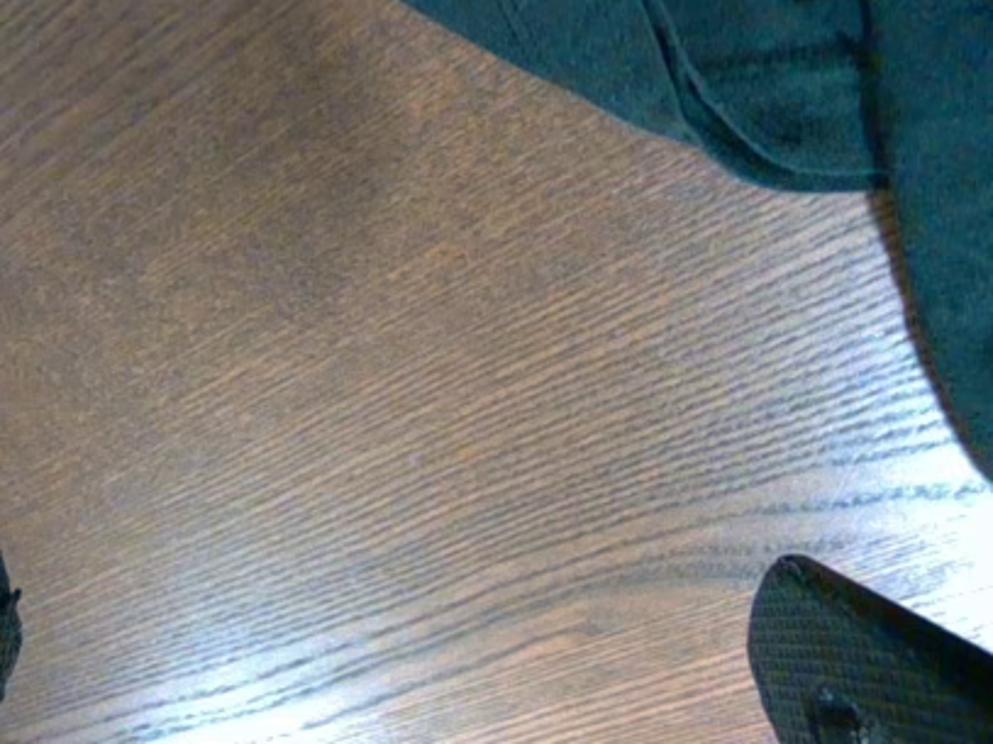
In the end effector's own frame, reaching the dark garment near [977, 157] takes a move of 11.4 centimetres to the right, 3.4 centimetres up and 7.8 centimetres forward.
